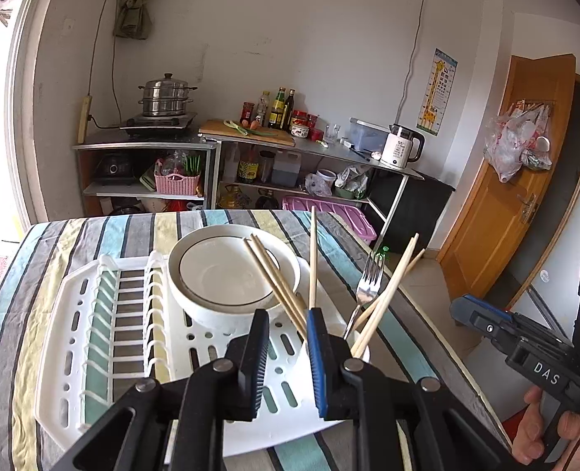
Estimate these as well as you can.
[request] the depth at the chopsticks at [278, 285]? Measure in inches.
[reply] 8.2 inches
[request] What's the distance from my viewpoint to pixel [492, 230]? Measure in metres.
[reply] 1.279 metres
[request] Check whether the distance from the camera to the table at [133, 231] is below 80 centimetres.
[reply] yes
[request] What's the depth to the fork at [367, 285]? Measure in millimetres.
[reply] 254 millimetres
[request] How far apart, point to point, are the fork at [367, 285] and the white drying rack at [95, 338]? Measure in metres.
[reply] 0.312 metres
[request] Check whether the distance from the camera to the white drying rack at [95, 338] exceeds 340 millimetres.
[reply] no
